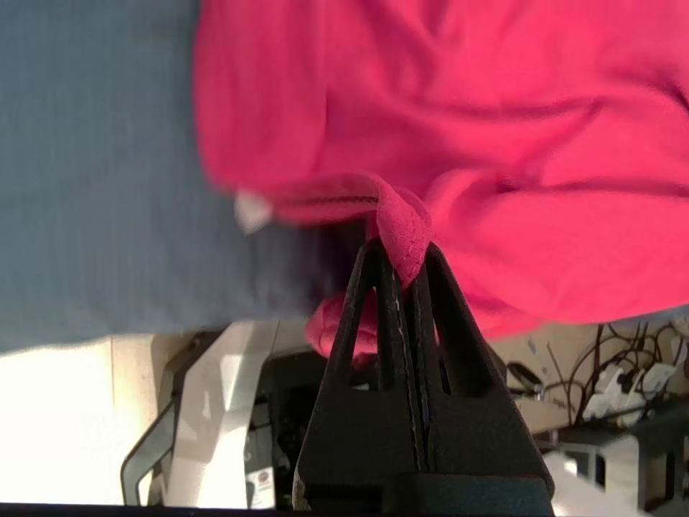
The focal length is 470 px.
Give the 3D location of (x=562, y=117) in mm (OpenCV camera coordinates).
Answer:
(112, -72, 235)

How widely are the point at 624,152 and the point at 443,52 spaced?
13.2cm

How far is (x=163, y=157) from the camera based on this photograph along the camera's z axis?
0.184 meters

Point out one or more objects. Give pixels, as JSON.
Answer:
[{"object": "bunched hem", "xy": [400, 230]}]

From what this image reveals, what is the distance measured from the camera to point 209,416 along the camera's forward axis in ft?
1.825

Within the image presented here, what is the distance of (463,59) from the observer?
20.8cm

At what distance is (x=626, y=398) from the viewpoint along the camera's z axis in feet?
4.041

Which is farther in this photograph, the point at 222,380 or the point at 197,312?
the point at 222,380

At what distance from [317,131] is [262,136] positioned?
22mm

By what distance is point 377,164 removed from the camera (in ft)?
0.673

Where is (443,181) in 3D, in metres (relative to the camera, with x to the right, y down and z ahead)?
(0.044, -0.034, 0.205)

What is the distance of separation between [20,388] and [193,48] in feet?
2.315

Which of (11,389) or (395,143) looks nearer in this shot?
(395,143)

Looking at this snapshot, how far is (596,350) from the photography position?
45.87 inches

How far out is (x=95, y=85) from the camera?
0.167m

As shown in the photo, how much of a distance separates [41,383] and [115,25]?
0.693 m

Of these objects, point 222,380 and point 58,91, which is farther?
point 222,380

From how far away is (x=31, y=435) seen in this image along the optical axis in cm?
70.1
